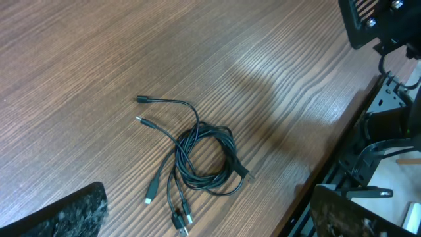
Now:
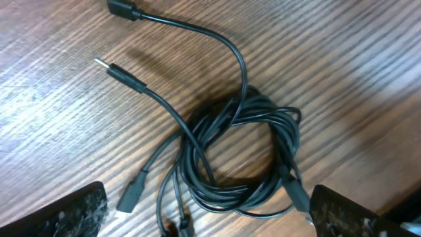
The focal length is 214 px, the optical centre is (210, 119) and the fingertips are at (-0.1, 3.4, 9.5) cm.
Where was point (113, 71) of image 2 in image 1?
[143, 120]
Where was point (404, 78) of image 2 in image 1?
[280, 108]
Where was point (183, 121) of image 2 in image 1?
[175, 139]
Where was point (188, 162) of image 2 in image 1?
[180, 162]
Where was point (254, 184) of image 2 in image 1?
[218, 173]
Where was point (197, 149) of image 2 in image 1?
[183, 152]
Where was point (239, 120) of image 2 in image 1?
[199, 136]
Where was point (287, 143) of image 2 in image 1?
[228, 147]
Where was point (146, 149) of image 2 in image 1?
[157, 162]
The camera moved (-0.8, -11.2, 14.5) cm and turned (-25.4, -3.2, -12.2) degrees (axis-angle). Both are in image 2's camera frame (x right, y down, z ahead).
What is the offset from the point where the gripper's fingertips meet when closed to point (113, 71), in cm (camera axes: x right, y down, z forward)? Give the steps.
Match in image 1: (143, 120)
Lens distortion: small
Without the rotation = (143, 120) rotated by (25.4, 3.2, 12.2) degrees = (161, 5)
Disparity in y = 5 − 71 = -66 px
Pixels from centre = 5 − 119 = -114 px
Depth = (focal length × move down − pixels from centre × move ahead) / disparity = (214 × (-11.2) − (-114) × 14.5) / (-66) = (-2396.8 − (-1653)) / (-66) = -743.8 / (-66) = 11.3 cm
Right of the camera = (x − centre x) × depth / focal length = (113 − 210) × 11.3 / 214 = -5.1 cm
Down from the camera = (y − centre y) × depth / focal length = (71 − 119) × 11.3 / 214 = -2.5 cm
From the fingertips = (right, down, depth) − fingertips = (-5.1, -2.5, 11.3) − (-0.1, 3.4, 9.5) = (-5.0, -5.9, 1.8) cm
Between the fingers? no
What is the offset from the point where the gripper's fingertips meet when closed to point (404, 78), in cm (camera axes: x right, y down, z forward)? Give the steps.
Match in image 1: (280, 108)
Lens distortion: small
Without the rotation = (280, 108) rotated by (25.4, 3.2, 12.2) degrees = (315, 23)
Disparity in x = 315 − 404 = -89 px
Pixels from centre = 315 − 210 = 105 px
Depth = (focal length × move right − pixels from centre × move ahead) / disparity = (214 × (-0.8) − 105 × 14.5) / (-89) = (-171.2 − 1522.5) / (-89) = -1693.7 / (-89) = 19.0 cm
Right of the camera ≈ 17.5 cm
Down from the camera ≈ -3.7 cm
From the fingertips = (right, down, depth) − fingertips = (17.5, -3.7, 19.0) − (-0.1, 3.4, 9.5) = (17.6, -7.1, 9.5) cm
Between the fingers? no
